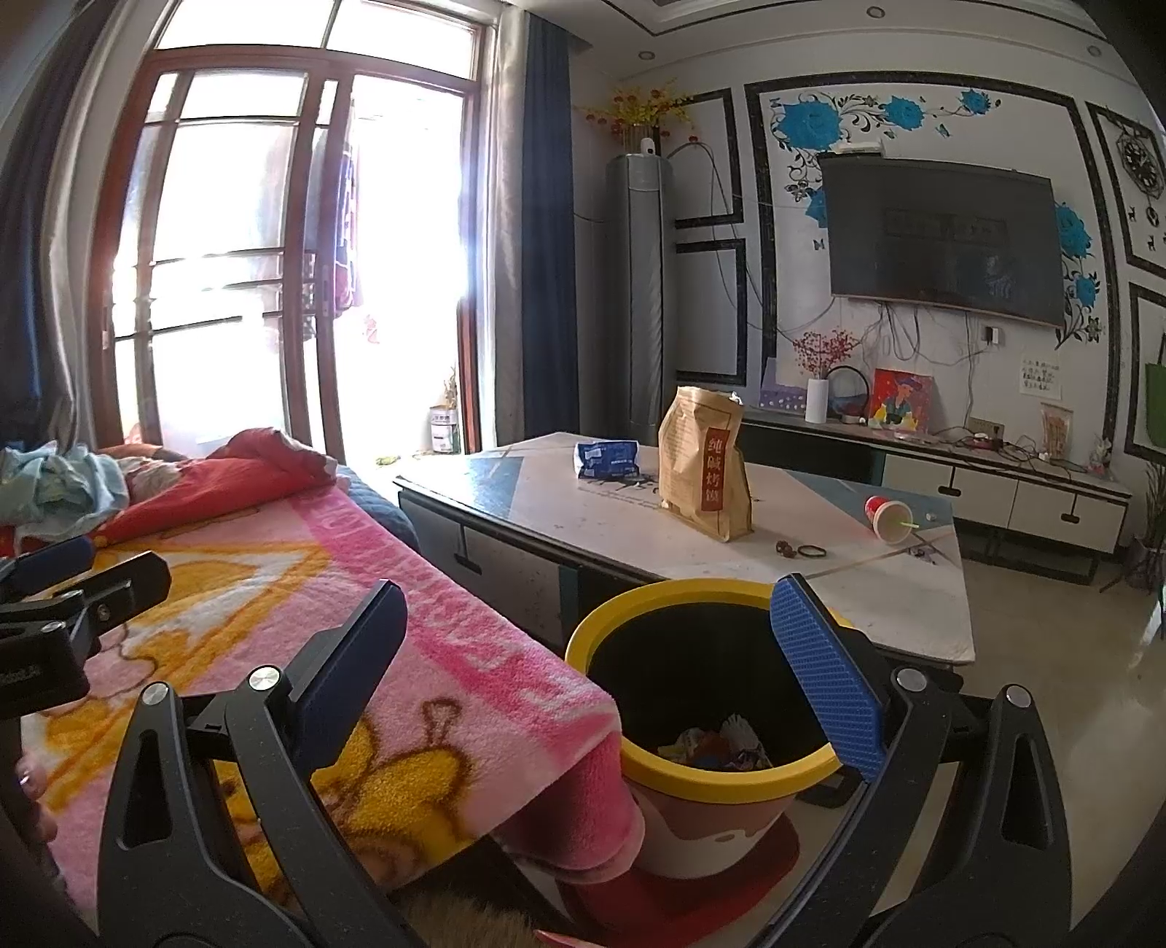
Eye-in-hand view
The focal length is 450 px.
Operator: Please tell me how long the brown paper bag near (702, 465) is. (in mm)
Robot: About 251 millimetres
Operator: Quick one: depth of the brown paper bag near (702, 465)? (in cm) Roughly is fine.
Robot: About 74 centimetres
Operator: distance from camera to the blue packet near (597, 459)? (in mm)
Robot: About 1116 millimetres
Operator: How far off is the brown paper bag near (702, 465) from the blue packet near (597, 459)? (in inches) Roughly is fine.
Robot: About 16 inches
